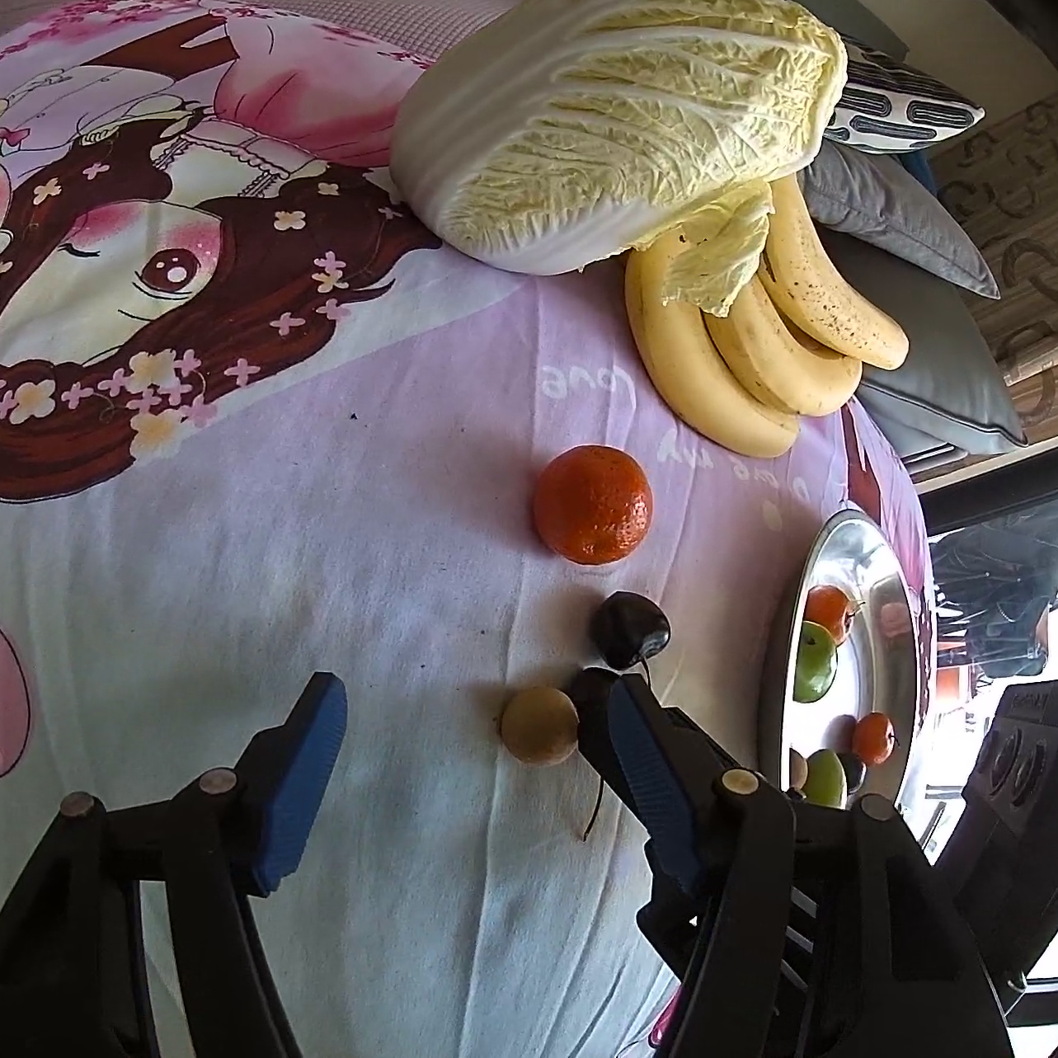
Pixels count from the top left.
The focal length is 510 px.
I need the width of the brown longan. No need to be exact. Say it as you would aloud.
One inch
Depth estimate for the brown longan, please. No need to be exact. Say it as you would aloud.
Six inches
how far between the cartoon-print cloth at (392, 612) and the brown longan at (540, 726)
No need to be exact. Say it as you would aloud.
Two inches
